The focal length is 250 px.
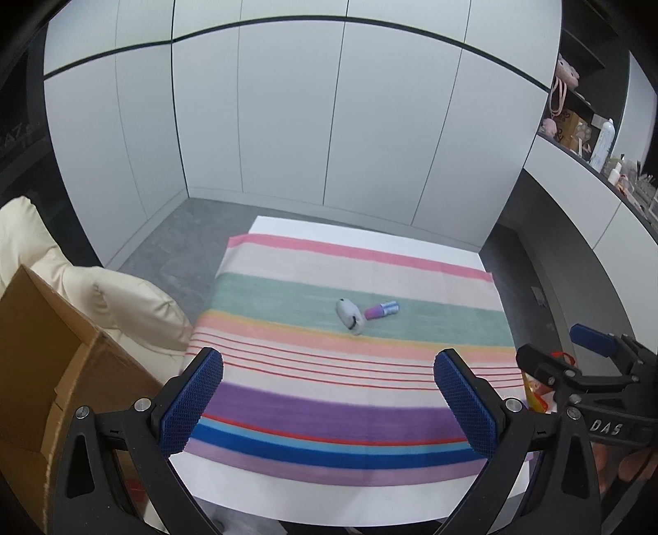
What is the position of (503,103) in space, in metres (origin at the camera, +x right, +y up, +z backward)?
(0.729, 0.719, -0.657)

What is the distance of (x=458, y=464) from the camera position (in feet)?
0.785

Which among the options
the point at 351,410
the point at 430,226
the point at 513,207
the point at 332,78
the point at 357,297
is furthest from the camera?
the point at 513,207

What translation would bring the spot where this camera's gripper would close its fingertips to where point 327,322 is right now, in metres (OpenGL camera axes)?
(0.001, -0.032, -0.253)

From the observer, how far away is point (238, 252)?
1.523 feet

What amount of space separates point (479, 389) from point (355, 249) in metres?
0.438

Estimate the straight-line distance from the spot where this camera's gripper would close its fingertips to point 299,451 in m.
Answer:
0.213

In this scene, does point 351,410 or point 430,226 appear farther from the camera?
point 430,226

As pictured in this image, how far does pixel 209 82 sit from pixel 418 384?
1.407 metres

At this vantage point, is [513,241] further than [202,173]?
Yes

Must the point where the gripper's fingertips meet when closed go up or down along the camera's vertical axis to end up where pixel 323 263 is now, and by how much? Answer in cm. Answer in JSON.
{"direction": "up", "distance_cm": 6.2}

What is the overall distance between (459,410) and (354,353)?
0.914ft

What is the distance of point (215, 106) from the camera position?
3.115 ft

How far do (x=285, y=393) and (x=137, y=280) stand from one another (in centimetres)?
27.7

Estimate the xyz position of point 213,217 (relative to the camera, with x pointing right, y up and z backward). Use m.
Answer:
(-0.630, 0.340, -1.275)

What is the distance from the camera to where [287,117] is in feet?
3.149

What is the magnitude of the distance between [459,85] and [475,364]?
1005 mm

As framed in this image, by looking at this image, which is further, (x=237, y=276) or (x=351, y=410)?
(x=237, y=276)

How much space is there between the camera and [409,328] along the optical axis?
38.7 centimetres

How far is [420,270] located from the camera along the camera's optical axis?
0.481m

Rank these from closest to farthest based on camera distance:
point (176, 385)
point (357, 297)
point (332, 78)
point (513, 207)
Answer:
point (176, 385) < point (357, 297) < point (332, 78) < point (513, 207)

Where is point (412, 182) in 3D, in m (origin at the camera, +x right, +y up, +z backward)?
(0.396, 0.441, -1.065)

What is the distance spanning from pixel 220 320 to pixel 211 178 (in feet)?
4.038

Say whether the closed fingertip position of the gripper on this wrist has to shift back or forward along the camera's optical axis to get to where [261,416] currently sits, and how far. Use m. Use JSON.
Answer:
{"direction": "forward", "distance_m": 0.145}

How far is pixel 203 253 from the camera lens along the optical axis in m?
1.089

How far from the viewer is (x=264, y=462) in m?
0.236

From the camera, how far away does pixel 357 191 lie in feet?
3.853
